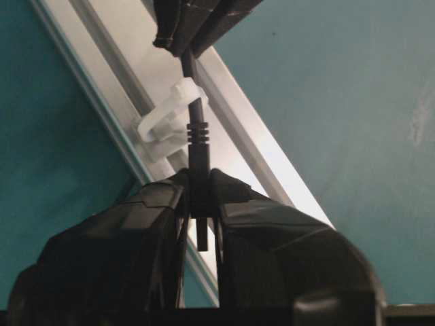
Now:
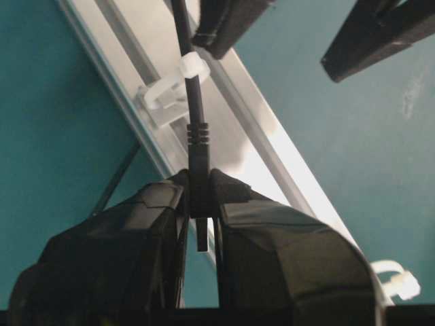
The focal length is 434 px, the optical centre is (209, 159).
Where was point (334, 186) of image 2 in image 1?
[343, 219]
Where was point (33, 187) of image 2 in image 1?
[22, 227]
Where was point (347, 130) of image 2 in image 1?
[354, 160]
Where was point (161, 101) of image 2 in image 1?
[156, 133]
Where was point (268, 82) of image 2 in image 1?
[269, 111]
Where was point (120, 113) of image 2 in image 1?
[115, 147]
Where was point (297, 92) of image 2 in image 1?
[300, 121]
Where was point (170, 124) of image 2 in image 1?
[167, 157]
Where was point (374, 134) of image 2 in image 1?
[382, 163]
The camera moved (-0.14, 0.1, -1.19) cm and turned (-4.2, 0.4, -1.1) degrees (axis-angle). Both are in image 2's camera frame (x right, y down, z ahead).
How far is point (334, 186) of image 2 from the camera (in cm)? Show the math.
In image 1: (343, 219)
Lens distortion: small
Without the rotation = (343, 219) rotated by (4.2, -0.4, 1.1) degrees = (338, 189)
Shift in x = 338 - 334 = 4 px, too small to triangulate
Estimated depth ≈ 23.6 cm
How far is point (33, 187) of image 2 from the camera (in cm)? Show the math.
In image 1: (22, 227)
Lens distortion: small
Without the rotation = (22, 227) rotated by (4.2, -0.4, 1.1) degrees = (19, 191)
Shift in x = 19 - 33 = -14 px
Pixels from centre = 19 - 209 = -190 px
Depth = (focal length * move right - pixels from centre * move ahead) / shift = (434 * (-0.14) - (-190) * (-1.19)) / (-14) = (-60.76 - 226.1) / (-14) = -286.86 / (-14) = 20.5 cm
